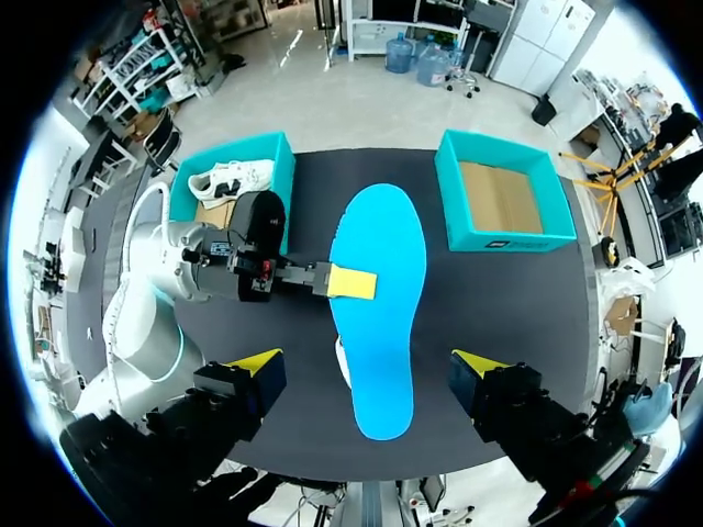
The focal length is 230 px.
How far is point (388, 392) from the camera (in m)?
0.194
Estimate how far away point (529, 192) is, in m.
0.611
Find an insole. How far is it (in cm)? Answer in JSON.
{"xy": [379, 298], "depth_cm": 19.7}
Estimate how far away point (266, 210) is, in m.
0.207
